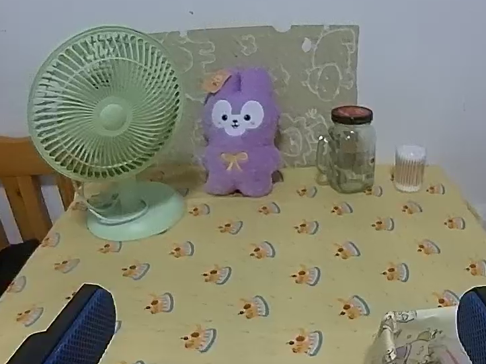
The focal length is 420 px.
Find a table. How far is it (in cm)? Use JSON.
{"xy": [262, 316], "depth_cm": 45.4}
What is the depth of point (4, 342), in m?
0.39
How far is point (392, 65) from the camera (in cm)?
74.2
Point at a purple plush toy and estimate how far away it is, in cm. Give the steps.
Pixel: (238, 142)
Edges: (240, 69), (242, 195)
Size in the image = √((242 − 240)² + (195 − 69)²) = 126 px
True size ≈ 22.2 cm
Distance from the camera = focal length × true size / size in the image = 420 × 22.2 / 126 = 74.0 cm
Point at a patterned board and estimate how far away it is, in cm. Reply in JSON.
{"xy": [289, 61], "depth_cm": 73.8}
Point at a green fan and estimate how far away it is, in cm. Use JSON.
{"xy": [107, 128], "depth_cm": 48.5}
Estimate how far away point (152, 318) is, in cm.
45.1
